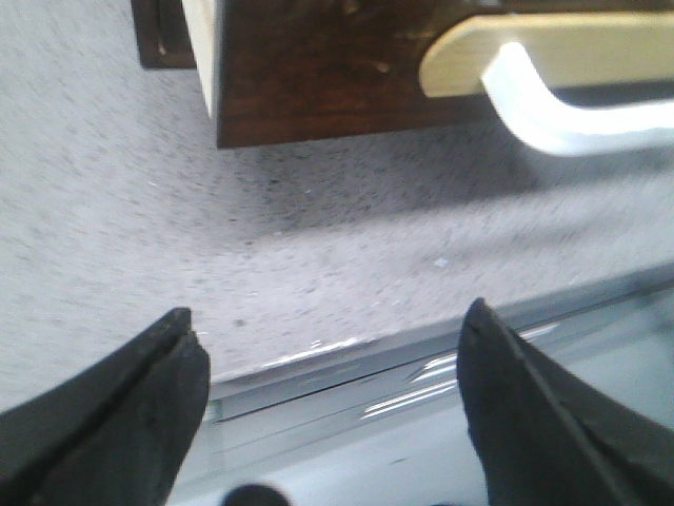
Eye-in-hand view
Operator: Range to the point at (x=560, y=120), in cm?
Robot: approximately 13.5 centimeters
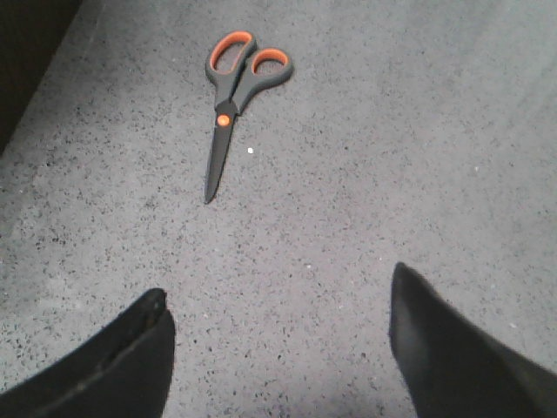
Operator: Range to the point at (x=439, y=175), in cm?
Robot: approximately 35.9 centimeters
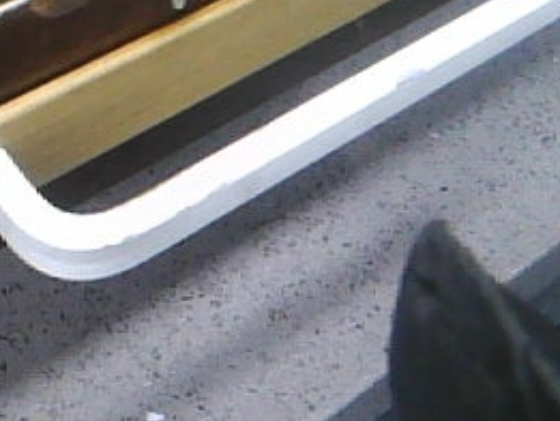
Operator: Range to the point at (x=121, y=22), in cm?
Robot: approximately 19.1 centimeters
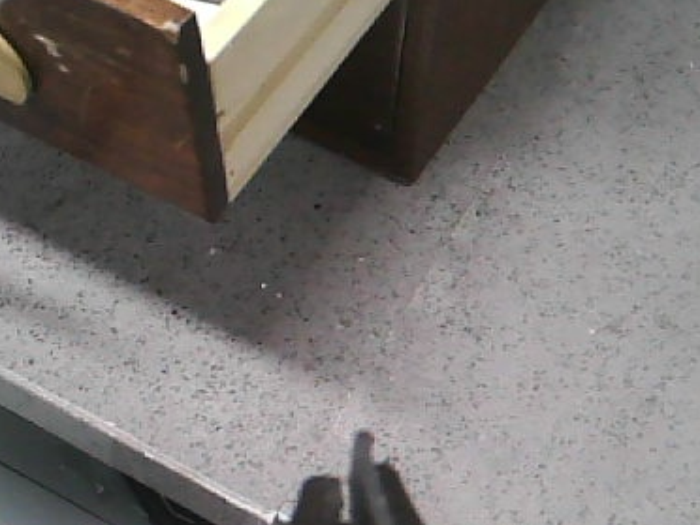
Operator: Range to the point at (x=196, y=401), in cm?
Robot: approximately 37.1 centimeters
